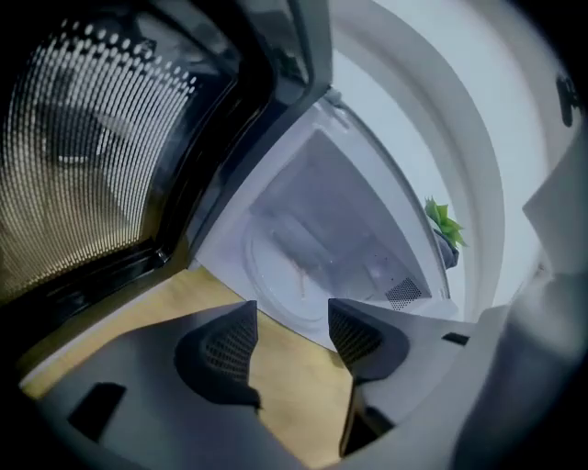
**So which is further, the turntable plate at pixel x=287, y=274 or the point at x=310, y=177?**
The point at x=310, y=177.

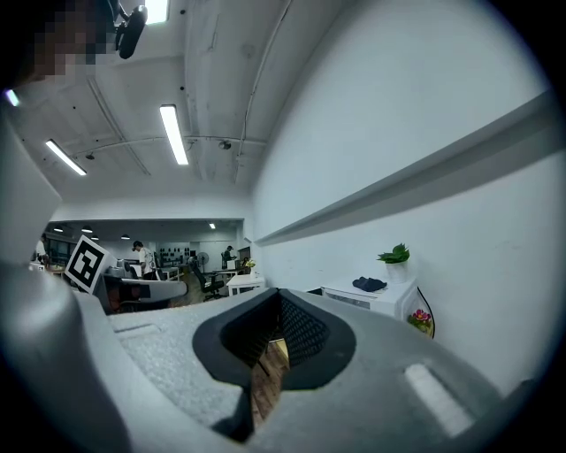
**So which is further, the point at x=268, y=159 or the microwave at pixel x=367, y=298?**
The point at x=268, y=159.

